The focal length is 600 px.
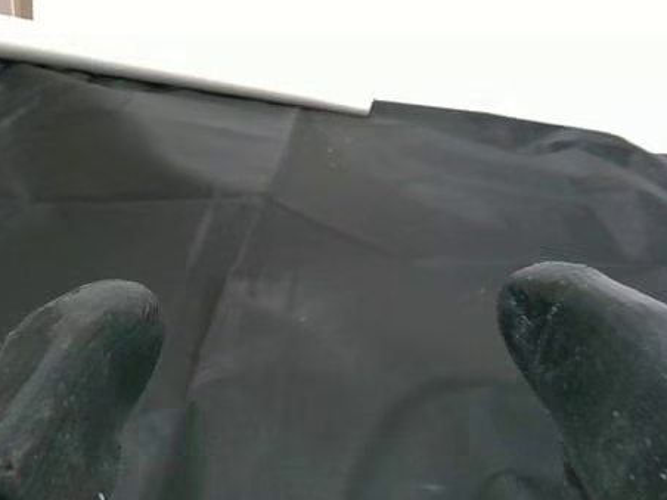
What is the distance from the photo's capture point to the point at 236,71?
22.89 inches

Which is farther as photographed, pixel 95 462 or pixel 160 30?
pixel 160 30

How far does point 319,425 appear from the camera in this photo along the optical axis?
0.19 m

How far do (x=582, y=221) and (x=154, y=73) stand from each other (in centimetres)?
38.9

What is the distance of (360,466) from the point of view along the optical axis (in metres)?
0.18

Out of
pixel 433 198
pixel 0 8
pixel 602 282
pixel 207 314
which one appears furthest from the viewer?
pixel 0 8

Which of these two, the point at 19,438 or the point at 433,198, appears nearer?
the point at 19,438

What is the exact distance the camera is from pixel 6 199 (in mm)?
313

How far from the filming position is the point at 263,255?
0.29m

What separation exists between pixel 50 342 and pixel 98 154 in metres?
0.35

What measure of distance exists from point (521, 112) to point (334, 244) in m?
0.39

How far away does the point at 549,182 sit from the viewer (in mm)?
463

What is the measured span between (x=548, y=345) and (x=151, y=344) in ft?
0.20

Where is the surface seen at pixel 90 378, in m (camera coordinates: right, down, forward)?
(-0.030, 0.016, 0.070)

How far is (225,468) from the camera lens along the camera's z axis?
0.565 ft

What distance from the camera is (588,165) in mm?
513

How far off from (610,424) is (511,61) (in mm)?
580

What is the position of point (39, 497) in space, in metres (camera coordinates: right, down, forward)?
(-0.031, 0.026, 0.060)

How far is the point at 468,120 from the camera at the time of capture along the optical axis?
0.60 metres

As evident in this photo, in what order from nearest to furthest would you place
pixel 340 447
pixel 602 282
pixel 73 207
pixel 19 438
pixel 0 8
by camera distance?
pixel 19 438 → pixel 602 282 → pixel 340 447 → pixel 73 207 → pixel 0 8

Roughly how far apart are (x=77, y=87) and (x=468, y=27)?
1.221 ft

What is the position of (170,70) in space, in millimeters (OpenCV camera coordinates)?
(-155, -170, 546)

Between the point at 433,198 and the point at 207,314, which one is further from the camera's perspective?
the point at 433,198
